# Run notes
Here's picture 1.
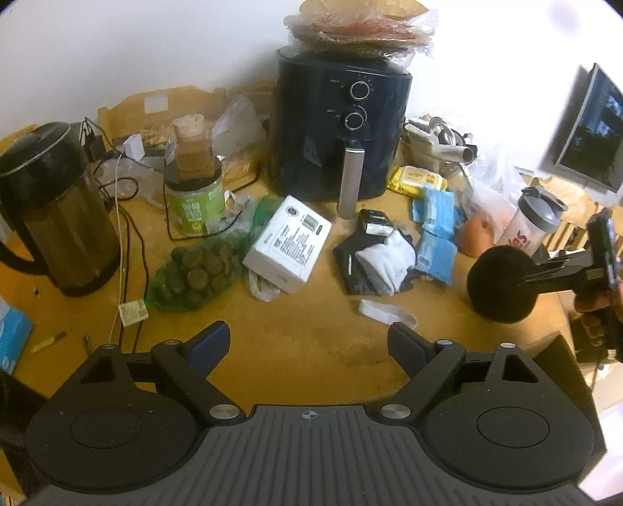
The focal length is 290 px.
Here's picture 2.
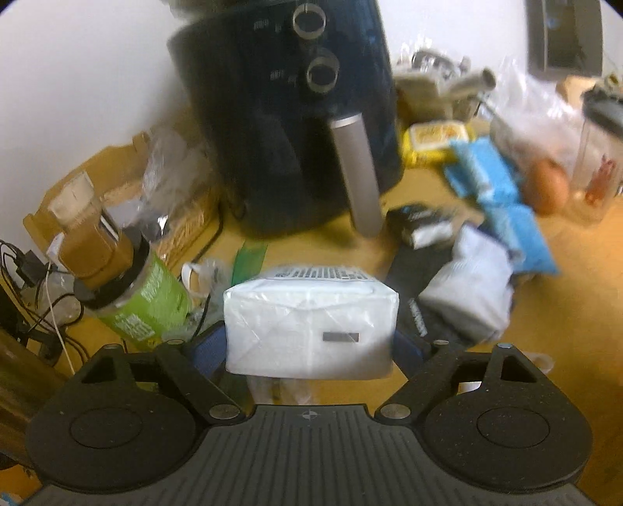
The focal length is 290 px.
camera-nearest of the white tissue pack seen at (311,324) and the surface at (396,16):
The white tissue pack seen at (311,324).
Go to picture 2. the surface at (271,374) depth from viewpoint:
13 cm.
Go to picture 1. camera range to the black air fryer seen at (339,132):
43 cm.
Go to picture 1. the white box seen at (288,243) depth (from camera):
39 cm.
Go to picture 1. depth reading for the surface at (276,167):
52 cm.
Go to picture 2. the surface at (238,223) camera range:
40 cm.
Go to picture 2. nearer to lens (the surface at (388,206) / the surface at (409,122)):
The surface at (388,206).
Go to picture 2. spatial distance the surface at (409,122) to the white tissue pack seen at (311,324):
45 cm.
